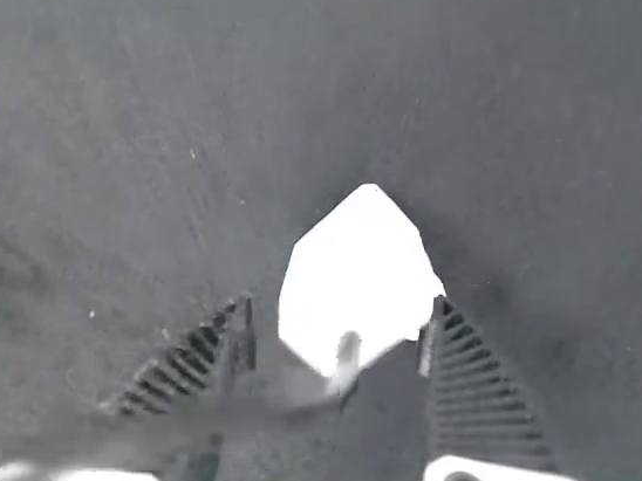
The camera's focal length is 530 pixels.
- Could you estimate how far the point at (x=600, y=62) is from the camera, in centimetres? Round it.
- About 14cm.
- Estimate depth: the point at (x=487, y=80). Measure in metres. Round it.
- About 0.14m.
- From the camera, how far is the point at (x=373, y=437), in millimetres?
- About 159mm.
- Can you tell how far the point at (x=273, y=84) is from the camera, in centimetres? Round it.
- About 14cm.
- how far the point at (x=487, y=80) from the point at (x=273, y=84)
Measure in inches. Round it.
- About 2in.
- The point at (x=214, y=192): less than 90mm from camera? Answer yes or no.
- No.
